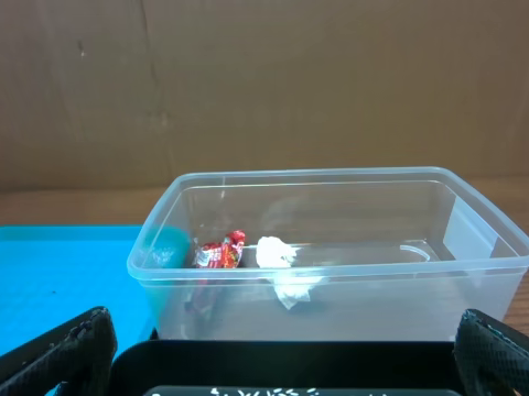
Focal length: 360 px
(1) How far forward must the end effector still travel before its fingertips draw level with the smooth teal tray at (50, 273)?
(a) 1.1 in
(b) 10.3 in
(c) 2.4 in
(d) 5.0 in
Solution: b
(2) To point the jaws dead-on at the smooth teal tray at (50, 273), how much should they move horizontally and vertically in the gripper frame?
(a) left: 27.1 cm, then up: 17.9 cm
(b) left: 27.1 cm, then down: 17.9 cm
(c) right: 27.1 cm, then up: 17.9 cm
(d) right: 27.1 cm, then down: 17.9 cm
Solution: b
